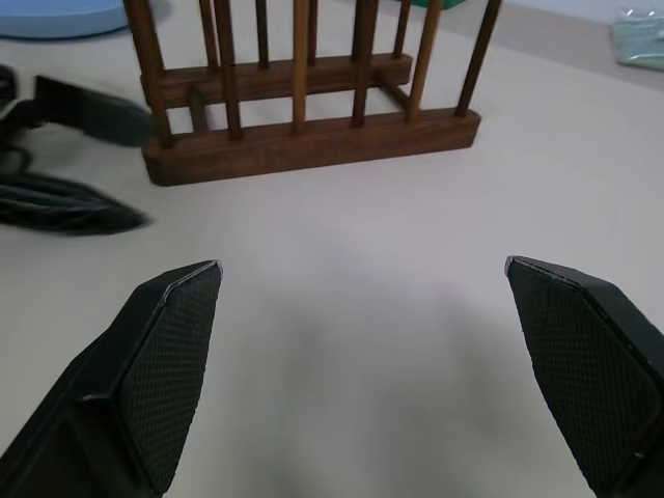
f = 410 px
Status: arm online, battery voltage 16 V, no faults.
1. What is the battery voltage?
The battery voltage is 16 V.
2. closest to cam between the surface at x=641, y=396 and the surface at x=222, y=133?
The surface at x=641, y=396
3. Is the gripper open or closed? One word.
Open
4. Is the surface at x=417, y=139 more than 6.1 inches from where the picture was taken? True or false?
True
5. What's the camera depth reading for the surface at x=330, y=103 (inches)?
13.2 inches
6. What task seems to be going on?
A robot seems to be working at a table with a wooden rack, perhaps to place or remove dishes.
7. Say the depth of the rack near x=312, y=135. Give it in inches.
9.7 inches
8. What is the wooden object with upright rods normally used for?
It is normally used for holding items such as plates upright.
